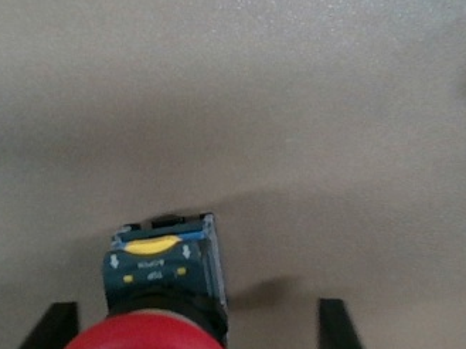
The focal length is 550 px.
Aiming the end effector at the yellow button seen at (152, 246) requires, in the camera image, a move up.
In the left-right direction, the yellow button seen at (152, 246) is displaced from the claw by 1.1 cm to the left.
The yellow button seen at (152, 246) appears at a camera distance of 14.3 cm.
